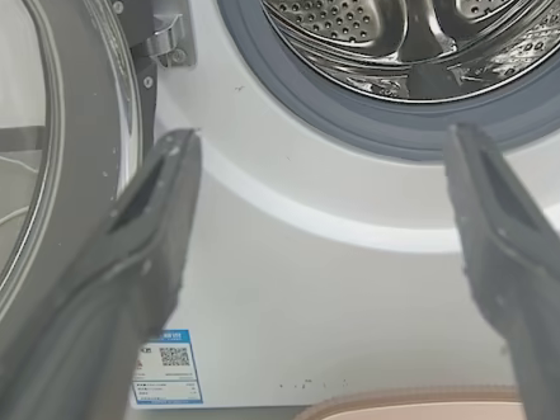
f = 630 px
How far does the camera sit from the spot at pixel <260, 196>? In meters, please. Reply in plain English.
Depth: 0.529 m.
How far does the camera sit from the spot at pixel <28, 3>? In meters, please. Reply in plain English.
Depth: 0.288 m.
How far does the camera sit from the spot at pixel <553, 147>? In meters, please. Reply in plain English.
Depth: 0.493 m.
How far does the camera sit from the spot at pixel <324, 372>? In meters, please. Reply in plain English.
Depth: 0.643 m.
How far does the camera sit from the spot at pixel <452, 89>? In meters, please. Reply in plain English.
Depth: 0.518 m.
How far does the camera sit from the spot at pixel <18, 218>? In meters, please. Reply in plain English.
Depth: 0.348 m.
Quick one: depth of the spot at pixel <462, 334>? In meters, please. Reply in plain English.
About 0.599 m.
Give an estimate of the distance between the spot at pixel <553, 147> and the spot at pixel <260, 196>. In meters, please. Reply in plain English.
About 0.243 m, straight-line.
